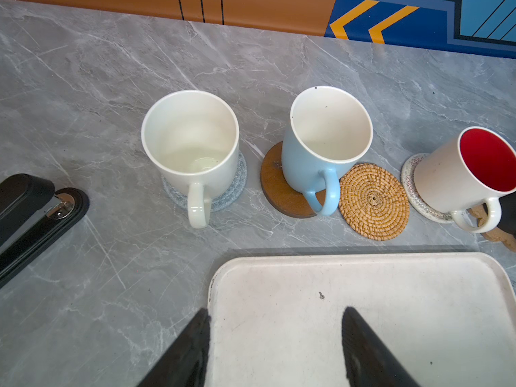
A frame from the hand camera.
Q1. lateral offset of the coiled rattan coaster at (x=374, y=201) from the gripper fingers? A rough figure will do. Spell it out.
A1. six inches to the right

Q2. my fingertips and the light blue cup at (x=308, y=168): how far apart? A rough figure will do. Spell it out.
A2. six inches

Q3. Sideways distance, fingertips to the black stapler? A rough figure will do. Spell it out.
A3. nine inches to the left

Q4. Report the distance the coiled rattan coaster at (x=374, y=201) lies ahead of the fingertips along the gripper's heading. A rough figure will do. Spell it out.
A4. nine inches

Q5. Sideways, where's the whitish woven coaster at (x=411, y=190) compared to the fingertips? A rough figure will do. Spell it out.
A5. eight inches to the right

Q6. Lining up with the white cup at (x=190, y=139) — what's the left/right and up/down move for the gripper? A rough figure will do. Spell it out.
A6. four inches to the left, one inch up

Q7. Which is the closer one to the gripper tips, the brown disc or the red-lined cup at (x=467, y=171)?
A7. the brown disc

